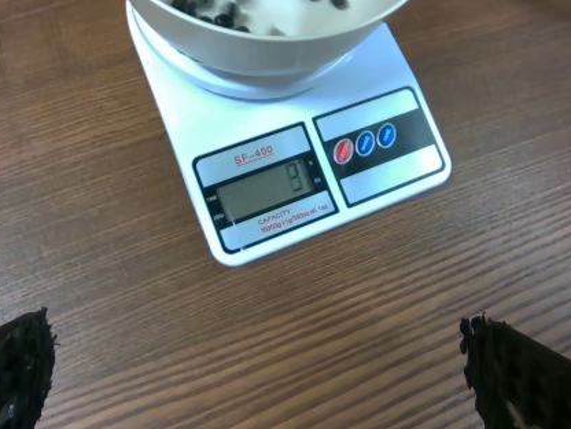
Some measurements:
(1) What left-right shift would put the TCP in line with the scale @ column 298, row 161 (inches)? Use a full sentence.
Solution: The arm's lateral step to align the jaws with the scale @ column 298, row 161 is 0.6 in right.
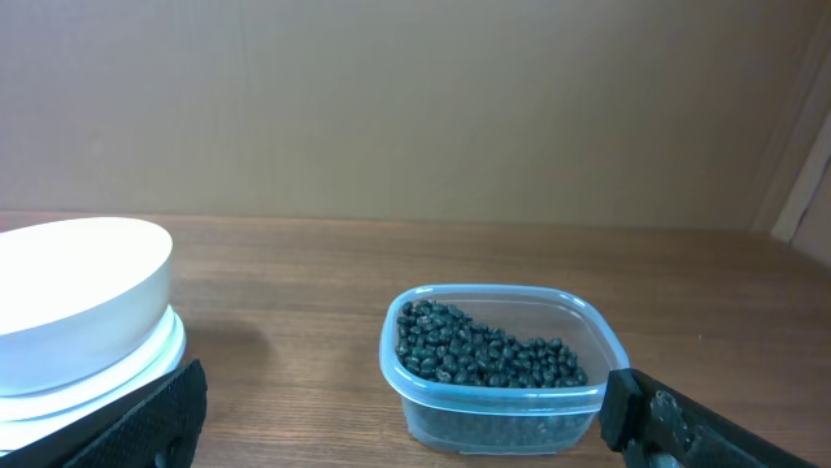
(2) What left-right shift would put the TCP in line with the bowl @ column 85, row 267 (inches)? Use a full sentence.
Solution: The arm's lateral step to align the jaws with the bowl @ column 85, row 267 is 11.3 in left.
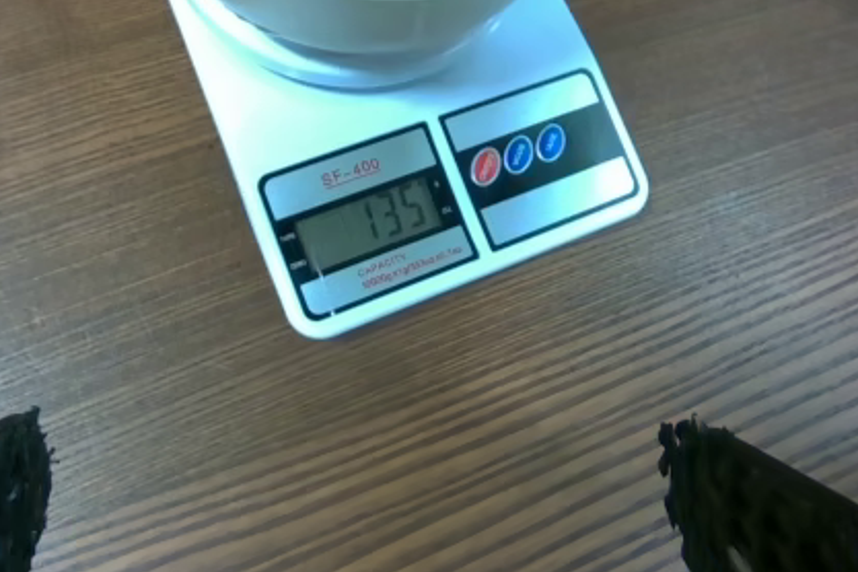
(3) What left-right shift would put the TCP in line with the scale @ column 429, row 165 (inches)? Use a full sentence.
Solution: The arm's lateral step to align the jaws with the scale @ column 429, row 165 is 0.8 in right.
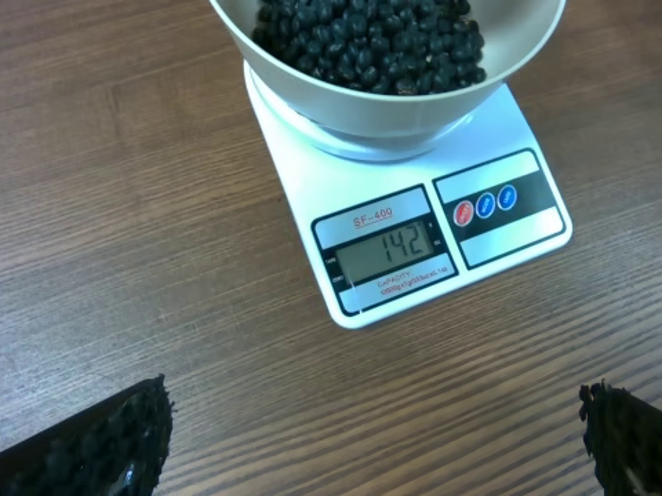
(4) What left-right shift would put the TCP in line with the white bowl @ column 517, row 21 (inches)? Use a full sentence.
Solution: The arm's lateral step to align the jaws with the white bowl @ column 517, row 21 is 2.7 in right.
